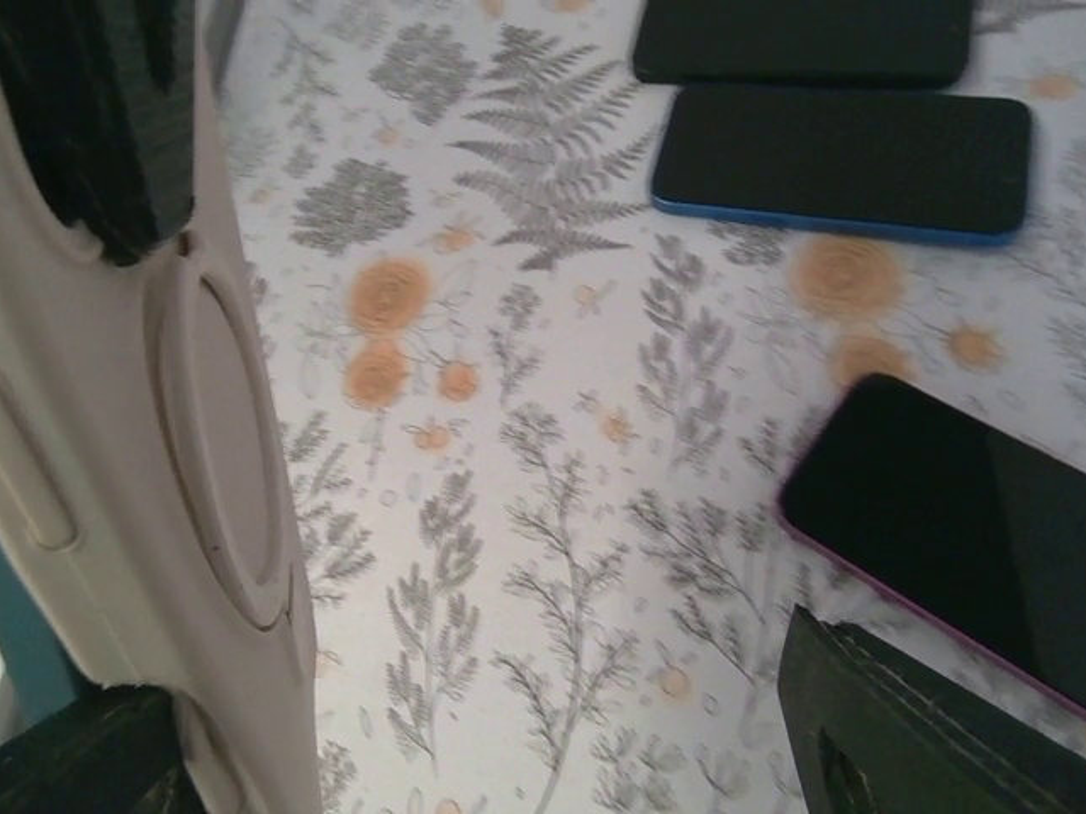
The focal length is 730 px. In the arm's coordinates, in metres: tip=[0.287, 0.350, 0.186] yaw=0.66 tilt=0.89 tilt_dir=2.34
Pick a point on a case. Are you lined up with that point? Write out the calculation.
Case: at (119, 441)
Going straight down, the gripper lands at: (597, 721)
Error right in the picture ~ -0.031 m
Error up in the picture ~ 0.016 m
Picture right, in the arm's axes = (cos(yaw), sin(yaw)) = (cos(0.66), sin(0.66)) = (0.790, 0.613)
Picture up, in the arm's axes = (-sin(yaw), cos(yaw)) = (-0.613, 0.790)
Move = error right * picture right + error up * picture up = -0.031 * (0.790, 0.613) + 0.016 * (-0.613, 0.790) = (-0.034, -0.006) m
New position = tip + move = (0.287, 0.350) + (-0.034, -0.006) = (0.253, 0.344) m
Length of the move = sqrt((-0.034)**2 + (-0.006)**2) = 0.035 m
Lined up (within 0.02 m)? 0.035 >= 0.02, so no
